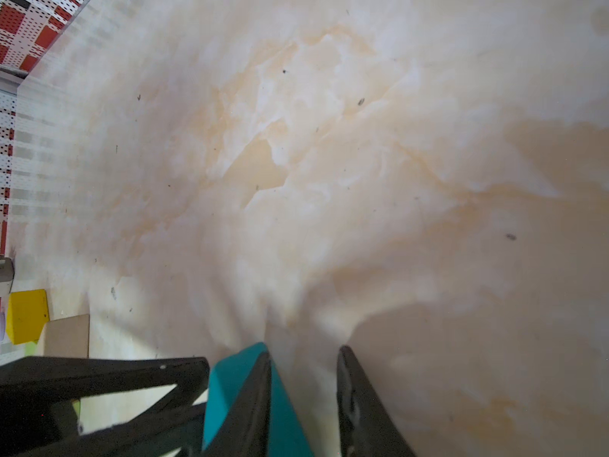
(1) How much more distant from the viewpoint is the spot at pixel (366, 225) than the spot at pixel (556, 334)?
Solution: 2.8 centimeters behind.
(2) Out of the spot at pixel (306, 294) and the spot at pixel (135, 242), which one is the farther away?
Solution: Looks like the spot at pixel (135, 242).
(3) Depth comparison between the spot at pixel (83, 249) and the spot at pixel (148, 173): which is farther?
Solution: The more distant is the spot at pixel (83, 249).
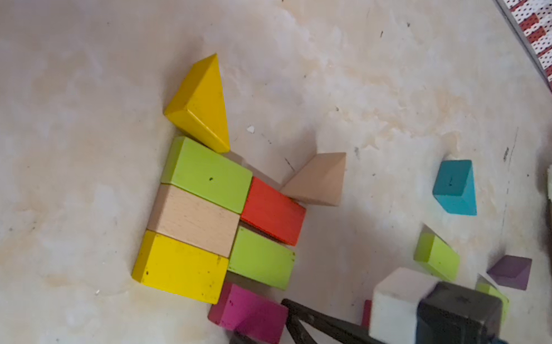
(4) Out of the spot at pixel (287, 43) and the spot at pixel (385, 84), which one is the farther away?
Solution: Looks like the spot at pixel (385, 84).
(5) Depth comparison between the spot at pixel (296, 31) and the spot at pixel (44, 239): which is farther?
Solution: The more distant is the spot at pixel (296, 31).
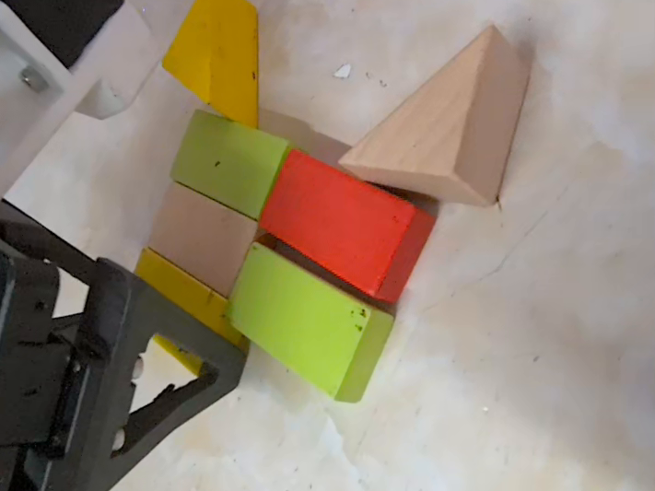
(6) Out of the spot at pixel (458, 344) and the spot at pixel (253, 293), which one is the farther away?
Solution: Looks like the spot at pixel (253, 293).
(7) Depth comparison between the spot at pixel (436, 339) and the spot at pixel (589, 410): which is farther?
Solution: The more distant is the spot at pixel (436, 339).
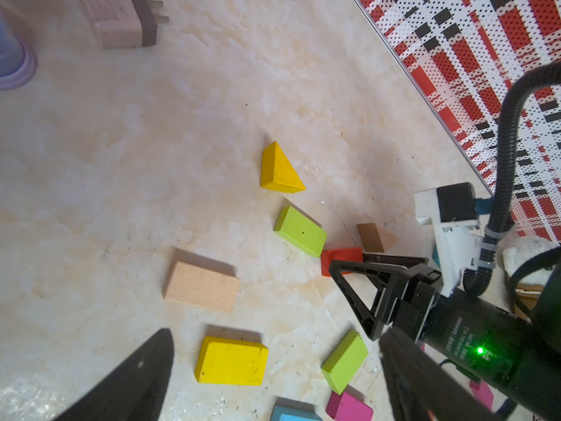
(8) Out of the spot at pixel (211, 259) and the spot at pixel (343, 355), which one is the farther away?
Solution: Looks like the spot at pixel (343, 355).
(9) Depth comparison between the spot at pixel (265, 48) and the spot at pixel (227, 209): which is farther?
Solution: The more distant is the spot at pixel (265, 48).
